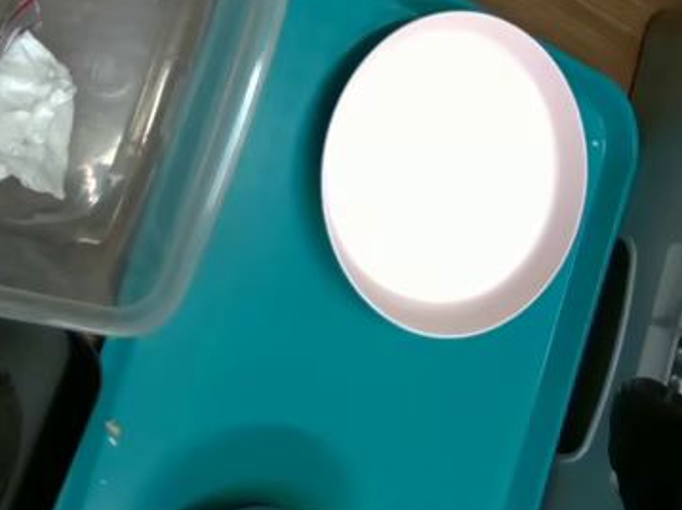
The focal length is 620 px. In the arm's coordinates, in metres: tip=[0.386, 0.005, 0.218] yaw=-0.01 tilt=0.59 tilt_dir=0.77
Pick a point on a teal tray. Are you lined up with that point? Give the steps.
Teal tray: pixel (288, 406)
Going straight down, the gripper lands at: (156, 261)
Offset right in the picture ≈ 0.090 m
Offset up in the picture ≈ -0.104 m
Picture right, in the arm's axes = (cos(yaw), sin(yaw)) = (cos(-0.01), sin(-0.01)) = (1.000, -0.010)
Picture up, in the arm's axes = (-sin(yaw), cos(yaw)) = (0.010, 1.000)
Move = offset right × picture right + offset up × picture up = 0.090 × (1.000, -0.010) + (-0.104) × (0.010, 1.000) = (0.089, -0.105) m
New position = tip + move = (0.386, 0.005) + (0.089, -0.105) = (0.475, -0.100) m
Distance to move = √(0.089² + (-0.105)²) = 0.138 m
Lined up (within 0.02 m)? 0.138 ≥ 0.02, so no
